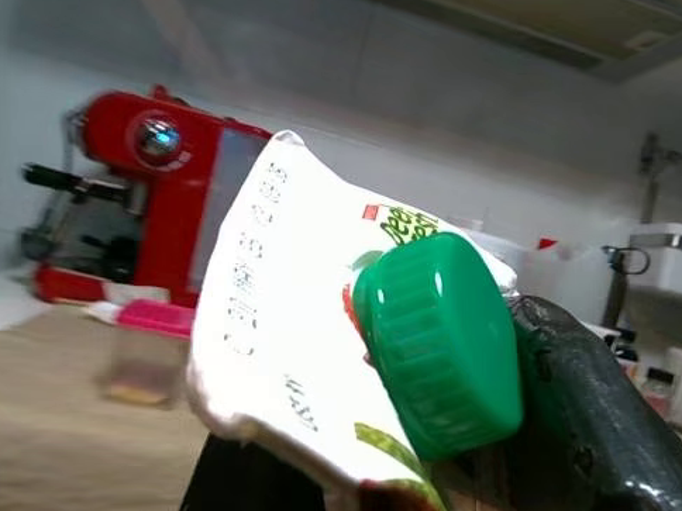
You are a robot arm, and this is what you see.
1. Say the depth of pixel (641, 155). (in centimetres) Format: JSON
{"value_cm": 104.0}
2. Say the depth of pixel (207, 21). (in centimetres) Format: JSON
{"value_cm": 93.5}
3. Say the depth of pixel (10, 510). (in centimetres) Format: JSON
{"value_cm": 37.7}
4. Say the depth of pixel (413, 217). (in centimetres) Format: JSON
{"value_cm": 10.4}
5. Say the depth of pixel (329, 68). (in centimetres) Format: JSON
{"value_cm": 96.0}
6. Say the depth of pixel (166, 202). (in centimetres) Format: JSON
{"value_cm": 74.0}
